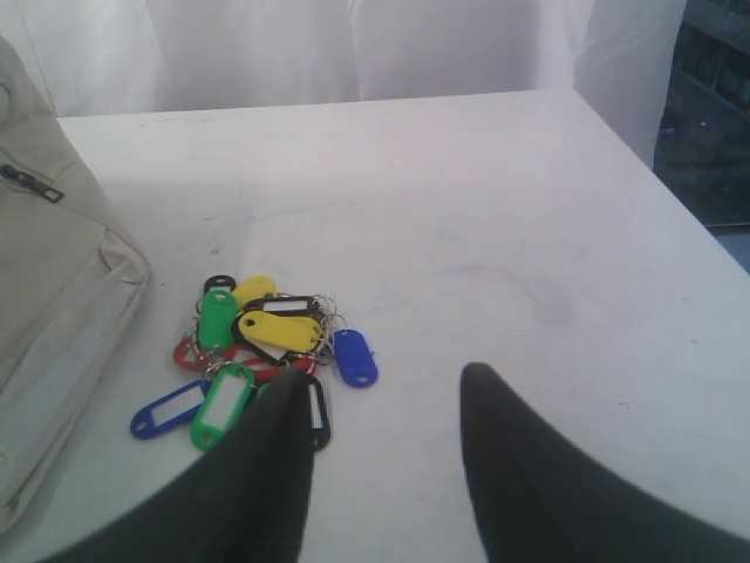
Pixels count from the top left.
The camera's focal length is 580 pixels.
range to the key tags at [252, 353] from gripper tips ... 24cm
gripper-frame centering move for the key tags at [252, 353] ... left 7cm, then down 10cm
